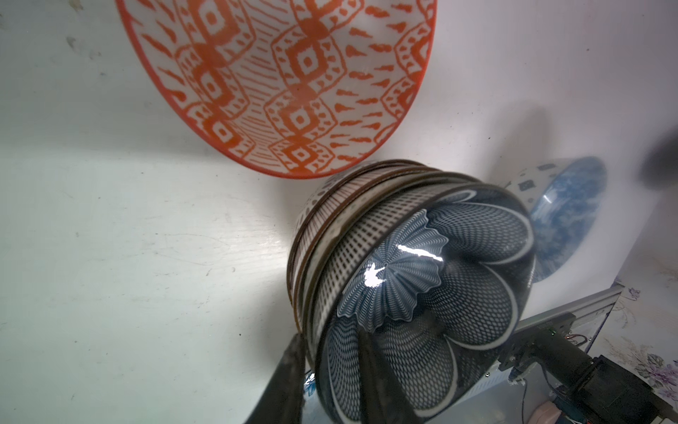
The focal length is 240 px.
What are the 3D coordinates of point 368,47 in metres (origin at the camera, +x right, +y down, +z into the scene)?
(0.018, -0.083, 0.130)

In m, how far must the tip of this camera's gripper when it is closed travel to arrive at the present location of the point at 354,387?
0.030

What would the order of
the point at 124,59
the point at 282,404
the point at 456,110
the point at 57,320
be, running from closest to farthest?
the point at 282,404 → the point at 124,59 → the point at 57,320 → the point at 456,110

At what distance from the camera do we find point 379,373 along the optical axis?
7.2 centimetres

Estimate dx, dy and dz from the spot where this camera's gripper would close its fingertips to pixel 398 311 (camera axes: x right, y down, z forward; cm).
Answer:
(4.0, 1.0, 5.5)

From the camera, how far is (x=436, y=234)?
5.48 inches

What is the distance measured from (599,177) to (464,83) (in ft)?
0.508

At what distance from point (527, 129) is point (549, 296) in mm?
328

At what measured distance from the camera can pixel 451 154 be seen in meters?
0.212

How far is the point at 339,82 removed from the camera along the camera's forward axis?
138mm

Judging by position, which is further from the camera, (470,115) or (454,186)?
(470,115)

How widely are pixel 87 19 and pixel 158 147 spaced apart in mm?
55

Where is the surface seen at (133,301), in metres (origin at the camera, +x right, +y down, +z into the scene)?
(-0.131, 0.056, 0.154)

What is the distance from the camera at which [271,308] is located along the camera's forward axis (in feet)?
0.647

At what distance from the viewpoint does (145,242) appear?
5.70 inches

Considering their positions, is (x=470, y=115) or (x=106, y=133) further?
(x=470, y=115)

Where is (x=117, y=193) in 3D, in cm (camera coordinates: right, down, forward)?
(-12.0, -0.8, 13.1)

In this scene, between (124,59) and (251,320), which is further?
(251,320)

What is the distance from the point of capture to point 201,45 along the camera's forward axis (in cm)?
10.6

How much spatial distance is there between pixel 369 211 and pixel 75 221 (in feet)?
0.518

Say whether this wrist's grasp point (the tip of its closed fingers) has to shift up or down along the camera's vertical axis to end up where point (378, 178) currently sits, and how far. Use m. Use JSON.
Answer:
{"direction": "up", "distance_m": 0.063}

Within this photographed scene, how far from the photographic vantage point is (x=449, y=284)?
146mm

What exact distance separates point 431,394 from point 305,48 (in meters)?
0.188

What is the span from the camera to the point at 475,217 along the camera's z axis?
0.117 meters

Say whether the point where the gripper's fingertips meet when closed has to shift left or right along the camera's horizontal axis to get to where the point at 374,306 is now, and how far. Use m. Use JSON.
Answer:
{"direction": "right", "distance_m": 0.024}

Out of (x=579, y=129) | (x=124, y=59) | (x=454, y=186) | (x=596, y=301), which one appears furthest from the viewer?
(x=596, y=301)

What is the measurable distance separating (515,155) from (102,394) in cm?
40.1
